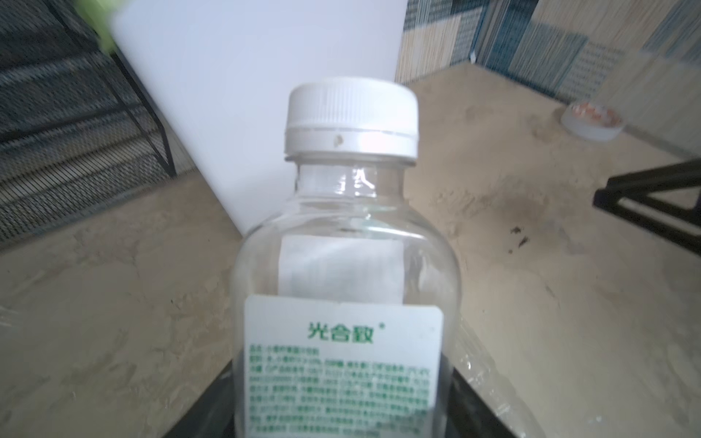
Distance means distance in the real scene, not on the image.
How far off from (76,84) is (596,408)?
69.8 cm

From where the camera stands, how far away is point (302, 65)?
0.773 ft

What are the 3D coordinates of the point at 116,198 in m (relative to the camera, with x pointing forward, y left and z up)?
(0.420, 0.377, 0.021)

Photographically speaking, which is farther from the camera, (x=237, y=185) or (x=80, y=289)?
(x=80, y=289)

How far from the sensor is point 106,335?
0.296m

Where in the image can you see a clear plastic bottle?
(347, 265)

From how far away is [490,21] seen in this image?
0.623 m

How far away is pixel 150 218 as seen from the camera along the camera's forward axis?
0.398 metres

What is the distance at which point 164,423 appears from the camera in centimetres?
24.5

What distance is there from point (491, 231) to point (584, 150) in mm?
275

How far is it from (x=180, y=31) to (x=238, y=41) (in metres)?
0.039

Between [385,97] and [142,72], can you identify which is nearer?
[385,97]

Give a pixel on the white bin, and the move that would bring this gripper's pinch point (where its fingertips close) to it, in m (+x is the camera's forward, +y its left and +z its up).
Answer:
(246,95), offset (0.126, 0.079, 0.148)

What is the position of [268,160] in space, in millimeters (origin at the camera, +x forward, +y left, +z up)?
(280, 78, 55)

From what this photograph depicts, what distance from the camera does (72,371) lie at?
27.6 cm

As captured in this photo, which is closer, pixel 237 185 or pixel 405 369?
pixel 405 369

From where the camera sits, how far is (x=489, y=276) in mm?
316

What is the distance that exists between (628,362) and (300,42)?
448mm

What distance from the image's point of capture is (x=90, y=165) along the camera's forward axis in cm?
37.7
